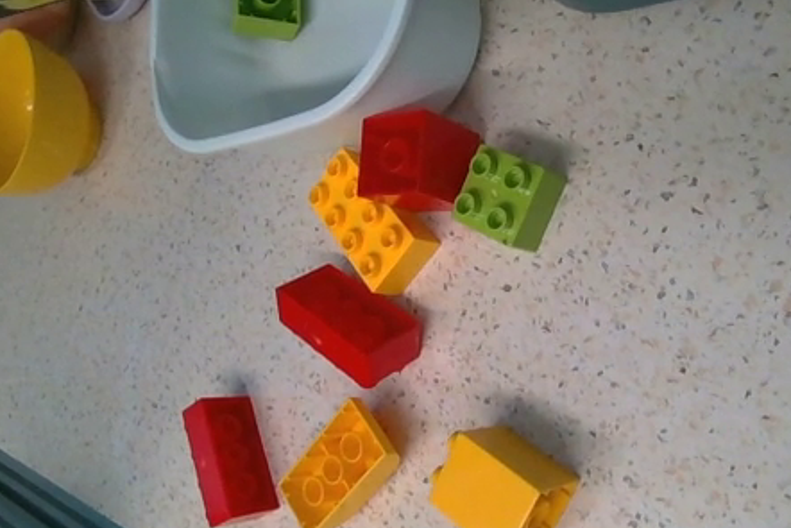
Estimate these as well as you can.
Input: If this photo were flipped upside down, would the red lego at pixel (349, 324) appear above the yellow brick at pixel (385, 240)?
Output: yes
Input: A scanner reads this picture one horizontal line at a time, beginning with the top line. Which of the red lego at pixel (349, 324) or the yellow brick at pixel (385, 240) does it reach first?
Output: the yellow brick
